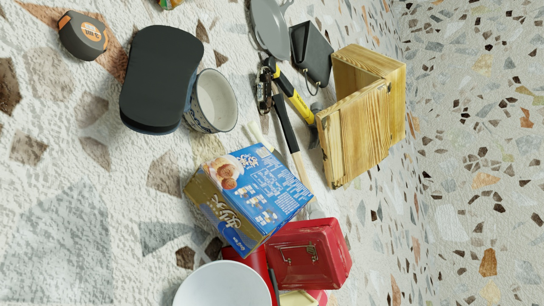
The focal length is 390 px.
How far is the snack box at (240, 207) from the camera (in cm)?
69.8
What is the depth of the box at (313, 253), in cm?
80.8
